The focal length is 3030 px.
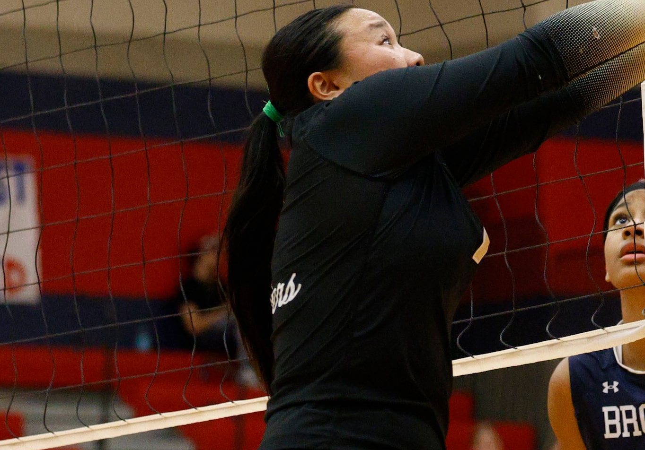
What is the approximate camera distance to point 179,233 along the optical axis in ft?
53.6

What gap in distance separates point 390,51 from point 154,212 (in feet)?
70.8

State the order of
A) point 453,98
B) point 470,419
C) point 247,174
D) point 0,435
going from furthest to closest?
point 470,419, point 0,435, point 247,174, point 453,98

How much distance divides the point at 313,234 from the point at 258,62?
2285 cm

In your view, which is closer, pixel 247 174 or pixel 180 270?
pixel 247 174

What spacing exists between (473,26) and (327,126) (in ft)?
68.5

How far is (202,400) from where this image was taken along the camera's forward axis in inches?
970

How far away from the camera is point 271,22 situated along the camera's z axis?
27.3 metres

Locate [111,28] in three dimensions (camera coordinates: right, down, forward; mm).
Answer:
(-1845, -1723, 26489)

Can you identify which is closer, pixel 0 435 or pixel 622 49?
pixel 622 49

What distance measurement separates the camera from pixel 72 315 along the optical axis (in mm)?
26971

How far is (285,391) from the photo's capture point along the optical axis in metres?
5.16

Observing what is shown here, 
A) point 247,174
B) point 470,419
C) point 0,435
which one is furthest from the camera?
point 470,419

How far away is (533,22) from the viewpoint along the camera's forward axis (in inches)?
969

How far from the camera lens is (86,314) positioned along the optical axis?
26.7 m

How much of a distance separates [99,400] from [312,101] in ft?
65.5

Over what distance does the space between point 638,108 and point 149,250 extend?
622 centimetres

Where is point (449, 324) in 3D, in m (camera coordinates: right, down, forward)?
(0.22, 0.17, 5.29)

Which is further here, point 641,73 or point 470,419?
point 470,419

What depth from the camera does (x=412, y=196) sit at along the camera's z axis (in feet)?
16.8

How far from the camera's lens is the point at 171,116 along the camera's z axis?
88.7 feet

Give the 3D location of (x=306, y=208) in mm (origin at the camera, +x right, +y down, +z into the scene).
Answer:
(-27, -29, 5192)

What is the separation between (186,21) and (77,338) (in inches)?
117
